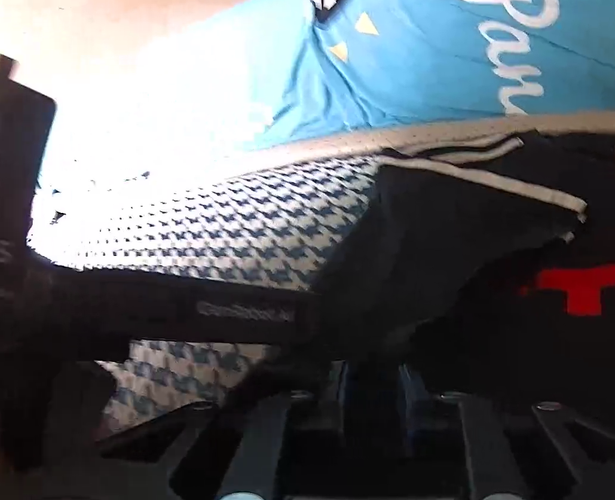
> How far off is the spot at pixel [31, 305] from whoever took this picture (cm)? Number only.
10.8
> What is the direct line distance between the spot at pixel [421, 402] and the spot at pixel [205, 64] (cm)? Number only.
47.1
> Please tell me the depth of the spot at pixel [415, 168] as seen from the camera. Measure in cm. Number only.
26.8
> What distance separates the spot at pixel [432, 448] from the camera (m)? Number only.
0.083
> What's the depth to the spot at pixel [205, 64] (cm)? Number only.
46.9
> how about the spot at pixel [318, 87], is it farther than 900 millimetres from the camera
No.
